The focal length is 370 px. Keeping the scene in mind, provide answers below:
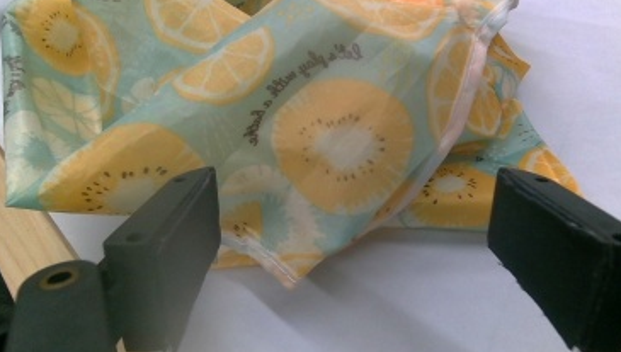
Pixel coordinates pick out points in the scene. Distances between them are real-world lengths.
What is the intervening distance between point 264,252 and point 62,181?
0.238 ft

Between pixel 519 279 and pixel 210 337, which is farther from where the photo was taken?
pixel 210 337

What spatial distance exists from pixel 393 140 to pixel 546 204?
5.8cm

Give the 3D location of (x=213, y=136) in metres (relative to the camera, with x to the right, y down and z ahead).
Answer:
(-0.032, -0.013, 0.123)

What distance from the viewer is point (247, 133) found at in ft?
0.412

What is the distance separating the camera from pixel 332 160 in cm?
12.9

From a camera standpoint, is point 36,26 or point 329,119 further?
point 36,26

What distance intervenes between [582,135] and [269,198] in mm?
182

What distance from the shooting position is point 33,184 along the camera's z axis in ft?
0.384

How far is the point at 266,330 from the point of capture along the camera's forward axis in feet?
0.519

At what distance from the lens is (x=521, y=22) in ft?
0.937

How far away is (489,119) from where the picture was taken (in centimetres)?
15.8

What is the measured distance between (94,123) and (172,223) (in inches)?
4.91

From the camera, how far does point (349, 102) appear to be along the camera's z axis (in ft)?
0.406

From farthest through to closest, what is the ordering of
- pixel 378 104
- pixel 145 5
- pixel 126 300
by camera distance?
pixel 145 5 → pixel 378 104 → pixel 126 300

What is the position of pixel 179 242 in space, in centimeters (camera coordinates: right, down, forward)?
(-2.6, 1.3, 7.4)

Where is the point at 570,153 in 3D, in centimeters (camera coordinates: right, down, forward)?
(14.1, -1.2, 19.5)

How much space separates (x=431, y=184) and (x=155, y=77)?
124 millimetres

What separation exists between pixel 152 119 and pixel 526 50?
0.261 meters

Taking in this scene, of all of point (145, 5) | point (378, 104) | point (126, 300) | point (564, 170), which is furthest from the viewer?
point (564, 170)

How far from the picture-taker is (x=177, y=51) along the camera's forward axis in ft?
0.476

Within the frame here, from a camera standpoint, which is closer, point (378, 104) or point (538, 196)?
point (538, 196)

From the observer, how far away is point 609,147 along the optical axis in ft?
0.635
